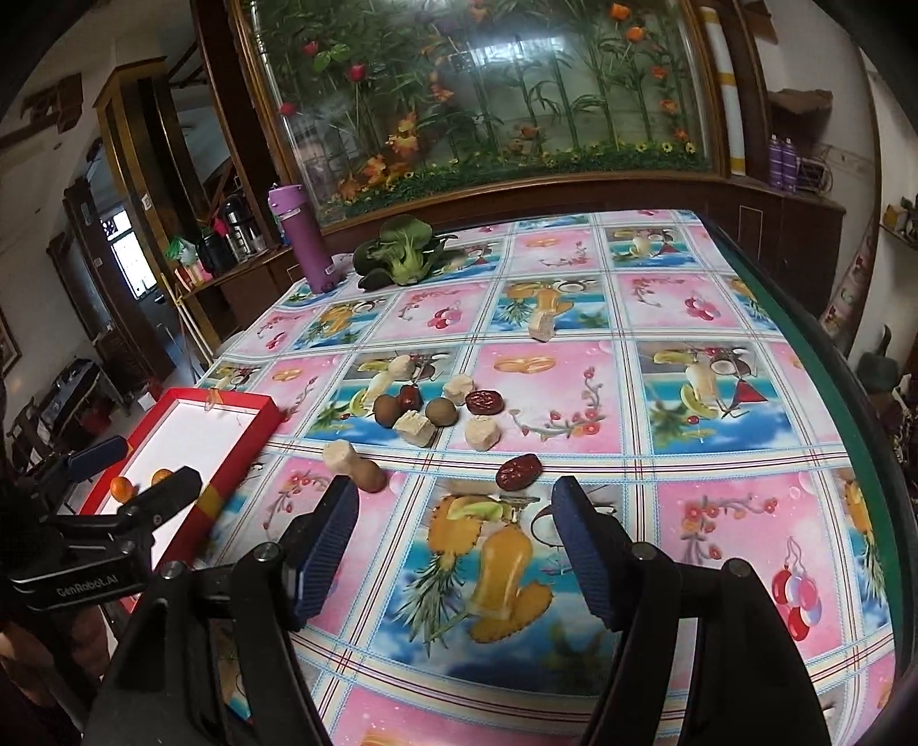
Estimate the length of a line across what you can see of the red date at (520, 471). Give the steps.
True span ≈ 2.9 cm
Endpoints: (497, 484), (540, 462)
Span in pixels = √((540 - 497)² + (484 - 462)²) = 48 px
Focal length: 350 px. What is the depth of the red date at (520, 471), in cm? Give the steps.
Depth = focal length · true span / span in pixels = 350 · 2.9 / 48 = 21.1 cm
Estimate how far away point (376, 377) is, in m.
0.342
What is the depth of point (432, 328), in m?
0.386
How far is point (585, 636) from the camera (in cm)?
13.0
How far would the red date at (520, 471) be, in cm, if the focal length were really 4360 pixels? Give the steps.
Depth = focal length · true span / span in pixels = 4360 · 2.9 / 48 = 263.4 cm
